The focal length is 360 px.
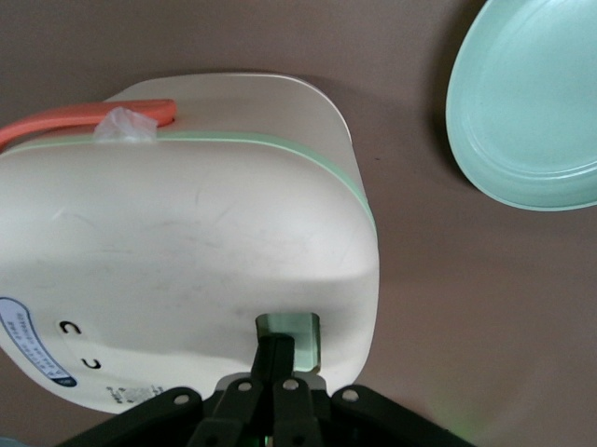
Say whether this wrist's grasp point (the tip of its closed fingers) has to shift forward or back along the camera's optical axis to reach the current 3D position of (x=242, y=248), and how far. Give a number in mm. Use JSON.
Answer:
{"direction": "back", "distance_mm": 29}

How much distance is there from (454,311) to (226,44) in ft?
1.145

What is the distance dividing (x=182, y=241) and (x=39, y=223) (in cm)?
5.0

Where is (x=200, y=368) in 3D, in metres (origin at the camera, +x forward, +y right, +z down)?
(0.163, -0.047, 0.066)

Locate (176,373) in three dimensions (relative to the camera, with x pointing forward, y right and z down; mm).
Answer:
(167, -59, 70)

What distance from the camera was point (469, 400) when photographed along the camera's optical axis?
50.1 centimetres

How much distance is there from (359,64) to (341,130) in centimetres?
6.8

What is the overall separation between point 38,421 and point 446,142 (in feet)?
2.454

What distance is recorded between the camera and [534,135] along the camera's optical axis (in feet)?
0.904

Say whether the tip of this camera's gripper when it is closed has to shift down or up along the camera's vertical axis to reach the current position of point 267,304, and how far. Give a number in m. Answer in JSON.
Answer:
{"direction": "up", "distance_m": 0.023}

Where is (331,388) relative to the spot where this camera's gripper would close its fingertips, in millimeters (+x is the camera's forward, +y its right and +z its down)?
(20, 24, 27)

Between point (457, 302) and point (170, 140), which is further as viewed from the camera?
point (457, 302)

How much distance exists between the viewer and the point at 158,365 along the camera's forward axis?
0.535 feet

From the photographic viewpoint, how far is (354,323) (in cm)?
15.0

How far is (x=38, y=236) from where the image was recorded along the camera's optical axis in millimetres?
126

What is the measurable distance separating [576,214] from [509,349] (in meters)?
0.197

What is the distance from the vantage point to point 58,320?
0.149 m

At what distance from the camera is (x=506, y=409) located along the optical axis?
508 millimetres

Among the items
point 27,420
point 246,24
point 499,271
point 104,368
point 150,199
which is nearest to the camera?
point 150,199

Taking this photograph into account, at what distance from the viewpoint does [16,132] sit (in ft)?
0.481

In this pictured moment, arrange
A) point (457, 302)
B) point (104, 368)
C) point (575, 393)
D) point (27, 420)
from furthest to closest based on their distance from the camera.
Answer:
point (27, 420)
point (575, 393)
point (457, 302)
point (104, 368)

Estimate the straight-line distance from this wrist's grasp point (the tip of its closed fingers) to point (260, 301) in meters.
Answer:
0.030

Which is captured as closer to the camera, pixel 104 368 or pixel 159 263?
pixel 159 263

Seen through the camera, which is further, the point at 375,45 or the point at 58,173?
the point at 375,45

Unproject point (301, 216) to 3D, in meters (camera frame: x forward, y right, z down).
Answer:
(0.123, 0.000, -0.003)

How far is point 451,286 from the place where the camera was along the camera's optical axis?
0.377 meters

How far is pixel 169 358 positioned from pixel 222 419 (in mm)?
84
